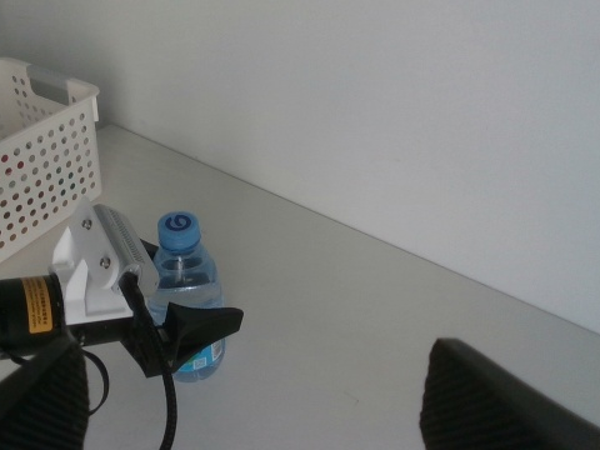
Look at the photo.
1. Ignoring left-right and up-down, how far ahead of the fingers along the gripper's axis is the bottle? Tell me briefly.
Roughly 29.3 cm.
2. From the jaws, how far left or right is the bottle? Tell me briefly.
4.0 cm to the left, roughly.
